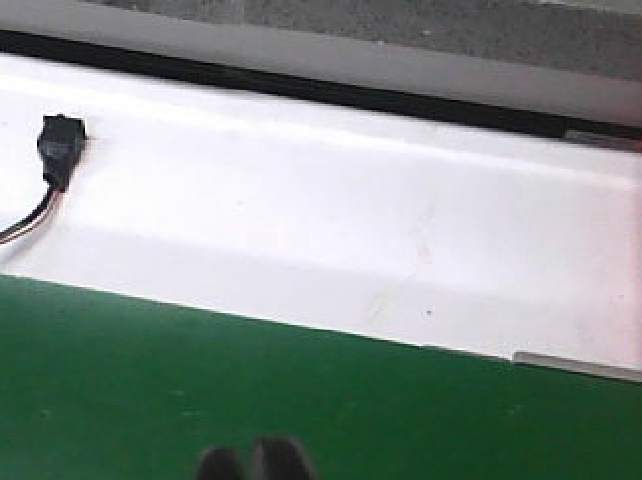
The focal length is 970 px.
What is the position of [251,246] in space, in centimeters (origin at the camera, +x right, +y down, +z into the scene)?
(-3.4, 0.3, 46.9)

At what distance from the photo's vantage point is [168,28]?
50.8 centimetres

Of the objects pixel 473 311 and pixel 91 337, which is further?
pixel 473 311

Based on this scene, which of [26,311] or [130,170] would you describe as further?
[130,170]

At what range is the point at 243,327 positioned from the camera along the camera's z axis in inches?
14.43

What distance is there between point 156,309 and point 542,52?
221 mm

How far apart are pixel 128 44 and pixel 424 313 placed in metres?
0.221

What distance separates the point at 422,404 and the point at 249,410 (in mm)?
63

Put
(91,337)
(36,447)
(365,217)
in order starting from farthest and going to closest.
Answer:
(365,217), (91,337), (36,447)

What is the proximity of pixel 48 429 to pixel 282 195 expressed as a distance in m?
0.191

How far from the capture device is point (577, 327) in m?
0.454

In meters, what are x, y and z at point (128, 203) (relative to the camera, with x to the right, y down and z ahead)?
(-0.096, -0.018, 0.480)

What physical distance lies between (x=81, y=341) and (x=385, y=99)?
0.239 metres

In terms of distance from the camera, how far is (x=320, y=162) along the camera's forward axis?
0.503 meters

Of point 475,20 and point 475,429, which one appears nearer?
point 475,429

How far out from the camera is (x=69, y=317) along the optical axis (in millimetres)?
365

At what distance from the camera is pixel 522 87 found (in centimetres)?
50.1

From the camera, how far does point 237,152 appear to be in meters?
0.504

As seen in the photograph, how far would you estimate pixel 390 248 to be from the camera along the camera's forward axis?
18.64 inches

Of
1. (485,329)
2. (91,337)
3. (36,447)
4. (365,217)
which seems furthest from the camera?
(365,217)

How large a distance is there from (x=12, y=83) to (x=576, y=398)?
0.340 meters

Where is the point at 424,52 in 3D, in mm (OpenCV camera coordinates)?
(50, -93, 486)

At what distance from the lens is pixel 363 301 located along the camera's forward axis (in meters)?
0.455
